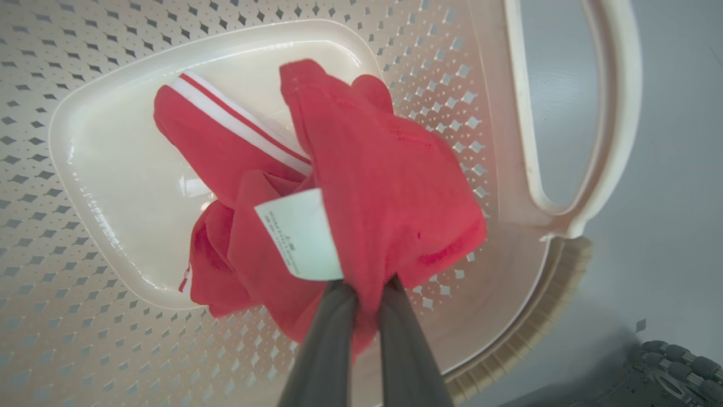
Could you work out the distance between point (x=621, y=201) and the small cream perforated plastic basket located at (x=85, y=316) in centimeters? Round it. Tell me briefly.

Best guess: 49 centimeters.

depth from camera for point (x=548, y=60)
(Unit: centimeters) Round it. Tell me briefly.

Point (x=548, y=60) sits about 24 centimeters away.

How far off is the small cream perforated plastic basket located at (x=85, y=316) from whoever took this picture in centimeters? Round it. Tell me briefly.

Estimated at 16 centimeters.

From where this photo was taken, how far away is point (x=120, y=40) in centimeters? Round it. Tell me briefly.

I'd say 14 centimeters.

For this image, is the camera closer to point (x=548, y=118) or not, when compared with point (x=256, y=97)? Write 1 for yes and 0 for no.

0

